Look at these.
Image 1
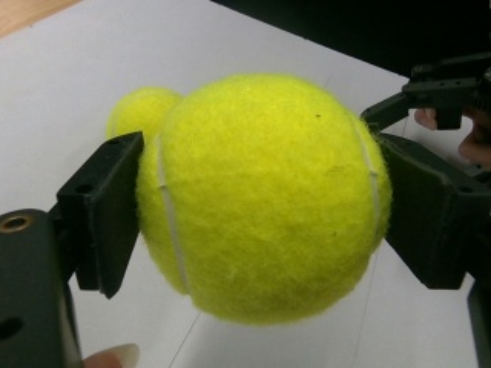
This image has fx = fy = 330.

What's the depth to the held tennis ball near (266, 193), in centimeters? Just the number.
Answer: 7.6
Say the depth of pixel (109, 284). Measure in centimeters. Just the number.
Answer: 8.2
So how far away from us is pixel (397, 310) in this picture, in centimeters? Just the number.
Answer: 22.1
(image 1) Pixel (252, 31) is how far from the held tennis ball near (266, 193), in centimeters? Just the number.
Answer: 40.0
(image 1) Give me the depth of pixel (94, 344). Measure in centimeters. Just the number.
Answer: 17.2
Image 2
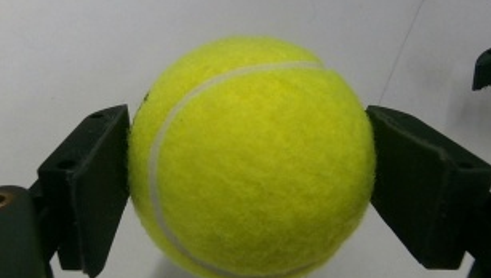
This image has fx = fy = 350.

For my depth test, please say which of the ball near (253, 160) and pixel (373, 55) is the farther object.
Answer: pixel (373, 55)
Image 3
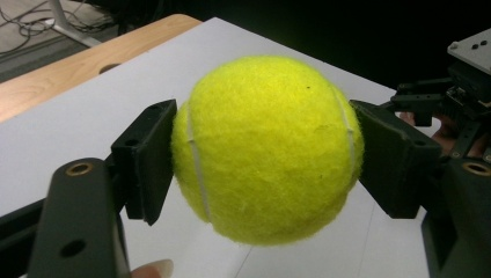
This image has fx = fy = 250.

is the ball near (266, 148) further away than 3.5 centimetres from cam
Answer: Yes.
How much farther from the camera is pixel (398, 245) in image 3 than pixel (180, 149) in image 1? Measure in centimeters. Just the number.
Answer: 16.7
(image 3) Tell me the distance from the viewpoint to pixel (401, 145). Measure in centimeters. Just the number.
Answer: 7.9
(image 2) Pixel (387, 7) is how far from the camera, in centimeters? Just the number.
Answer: 30.8
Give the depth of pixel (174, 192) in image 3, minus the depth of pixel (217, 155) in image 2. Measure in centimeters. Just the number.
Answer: 17.0
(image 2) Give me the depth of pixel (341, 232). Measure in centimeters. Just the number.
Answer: 8.9
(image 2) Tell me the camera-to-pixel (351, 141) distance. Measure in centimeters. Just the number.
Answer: 8.8
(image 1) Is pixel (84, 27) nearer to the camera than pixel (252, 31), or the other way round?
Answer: pixel (84, 27)
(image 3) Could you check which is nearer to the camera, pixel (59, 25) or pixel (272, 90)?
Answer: pixel (272, 90)
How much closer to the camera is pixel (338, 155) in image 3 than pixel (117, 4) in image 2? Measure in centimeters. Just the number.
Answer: 16.4
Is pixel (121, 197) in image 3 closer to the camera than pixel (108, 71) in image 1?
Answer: Yes.
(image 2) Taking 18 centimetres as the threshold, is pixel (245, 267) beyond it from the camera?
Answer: No.
